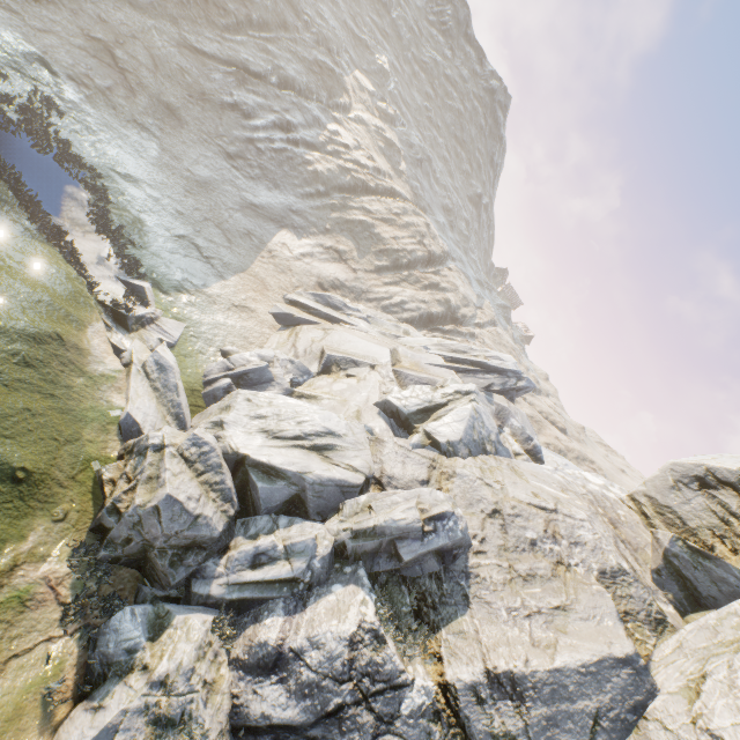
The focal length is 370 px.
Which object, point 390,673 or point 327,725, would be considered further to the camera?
point 390,673

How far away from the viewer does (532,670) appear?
924cm

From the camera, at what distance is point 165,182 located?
2208cm

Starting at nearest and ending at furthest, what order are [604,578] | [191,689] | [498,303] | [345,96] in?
[191,689]
[604,578]
[345,96]
[498,303]

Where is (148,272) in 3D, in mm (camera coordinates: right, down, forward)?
(-10435, -4605, 17438)

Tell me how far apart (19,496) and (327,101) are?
46587 millimetres

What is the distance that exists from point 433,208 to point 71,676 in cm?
6032

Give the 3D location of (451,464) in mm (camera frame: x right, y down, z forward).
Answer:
(3379, 3906, 15336)

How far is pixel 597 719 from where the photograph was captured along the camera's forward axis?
8.88 meters

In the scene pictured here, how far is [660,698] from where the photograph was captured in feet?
29.8

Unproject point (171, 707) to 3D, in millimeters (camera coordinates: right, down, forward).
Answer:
(-3934, 6686, 7340)

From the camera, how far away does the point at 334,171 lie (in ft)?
118

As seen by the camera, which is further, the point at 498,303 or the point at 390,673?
the point at 498,303

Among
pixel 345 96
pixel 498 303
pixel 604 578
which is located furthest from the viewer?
pixel 498 303

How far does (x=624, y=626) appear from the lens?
1038 cm

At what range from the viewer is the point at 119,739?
22.3ft

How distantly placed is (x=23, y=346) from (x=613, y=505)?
21.6 m

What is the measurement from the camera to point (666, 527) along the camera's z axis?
48.4 ft

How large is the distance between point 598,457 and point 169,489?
48925 mm

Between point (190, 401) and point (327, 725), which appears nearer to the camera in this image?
point (327, 725)

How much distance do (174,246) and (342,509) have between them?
54.8 ft

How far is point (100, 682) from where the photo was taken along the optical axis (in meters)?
7.55

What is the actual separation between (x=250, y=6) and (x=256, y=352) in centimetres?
3672
